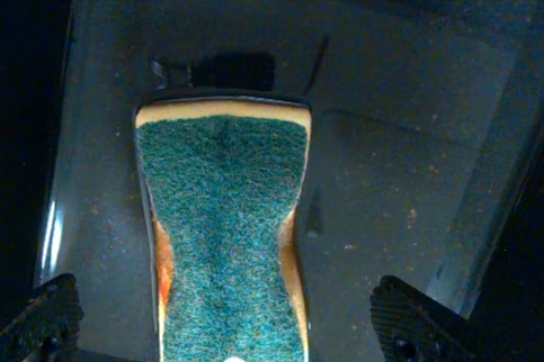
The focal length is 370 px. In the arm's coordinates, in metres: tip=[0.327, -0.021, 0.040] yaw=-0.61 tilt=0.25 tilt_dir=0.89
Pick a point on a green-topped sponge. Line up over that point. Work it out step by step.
Green-topped sponge: pixel (222, 147)
Where the gripper would land: (222, 263)
Offset right in the picture ≈ -0.001 m
Offset up in the picture ≈ 0.036 m
Picture right, in the arm's axes = (cos(yaw), sin(yaw)) = (cos(-0.61), sin(-0.61)) = (0.820, -0.573)
Picture up, in the arm's axes = (-sin(yaw), cos(yaw)) = (0.573, 0.820)
Move = offset right × picture right + offset up × picture up = -0.001 × (0.820, -0.573) + 0.036 × (0.573, 0.820) = (0.020, 0.030) m
Goal = tip + move = (0.327, -0.021) + (0.020, 0.030) = (0.347, 0.009) m
Length of the move = √(0.020² + 0.030²) = 0.036 m
Lined up before moving (within 0.02 m)? 0.036 ≥ 0.02, so no
